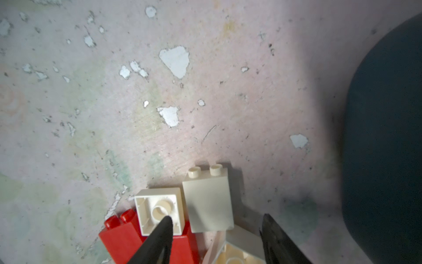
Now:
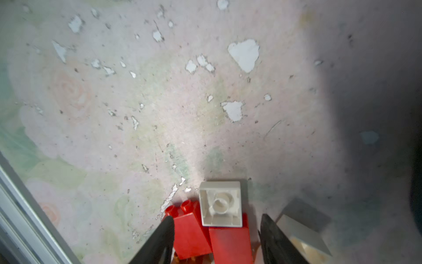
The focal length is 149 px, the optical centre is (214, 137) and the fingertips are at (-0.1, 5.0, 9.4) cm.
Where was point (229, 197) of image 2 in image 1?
[170, 204]
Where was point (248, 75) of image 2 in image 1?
[180, 81]
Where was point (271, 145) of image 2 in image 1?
[209, 149]
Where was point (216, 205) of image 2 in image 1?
[157, 213]
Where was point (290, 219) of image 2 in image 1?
[231, 226]
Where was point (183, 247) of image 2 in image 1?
[123, 259]
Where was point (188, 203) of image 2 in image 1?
[128, 212]
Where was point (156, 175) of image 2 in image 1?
[97, 183]
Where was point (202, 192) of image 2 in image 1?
[139, 200]
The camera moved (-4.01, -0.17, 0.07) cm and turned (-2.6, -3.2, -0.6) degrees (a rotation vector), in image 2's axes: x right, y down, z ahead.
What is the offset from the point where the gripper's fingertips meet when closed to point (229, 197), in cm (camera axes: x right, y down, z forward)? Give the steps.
Same point in image 1: (170, 204)
Lens distortion: small
Corrected for the turn = (170, 204) rotated by (2.6, 3.2, 0.6) degrees = (179, 195)
Shift in x = 179 - 229 = -50 px
Pixels from centre = 179 - 214 = -35 px
Depth = (focal length * move right - pixels from centre * move ahead) / shift = (149 * (-4.01) - (-35) * 0.07) / (-50) = (-597.49 - (-2.45)) / (-50) = -595.04 / (-50) = 11.9 cm
Right of the camera ≈ 1.2 cm
Down from the camera ≈ 4.5 cm
From the fingertips = (right, down, depth) - fingertips = (1.2, 4.5, 11.9) - (-0.1, 5.0, 9.4) = (1.3, -0.5, 2.5) cm
Would the fingertips close on that exact spot? no
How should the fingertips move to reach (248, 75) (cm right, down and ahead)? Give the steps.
Same point in image 1: (180, 81)
Lens distortion: small
Corrected for the turn = (180, 81) rotated by (2.6, 3.2, 0.6) degrees = (189, 74)
Shift in x = 189 - 248 = -59 px
Pixels from centre = 189 - 214 = -25 px
Depth = (focal length * move right - pixels from centre * move ahead) / shift = (149 * (-4.01) - (-25) * 0.07) / (-59) = (-597.49 - (-1.75)) / (-59) = -595.74 / (-59) = 10.1 cm
Right of the camera ≈ 2.3 cm
Down from the camera ≈ -4.0 cm
From the fingertips = (right, down, depth) - fingertips = (2.3, -4.0, 10.1) - (-0.1, 5.0, 9.4) = (2.4, -9.0, 0.7) cm
Would the fingertips close on that exact spot? no
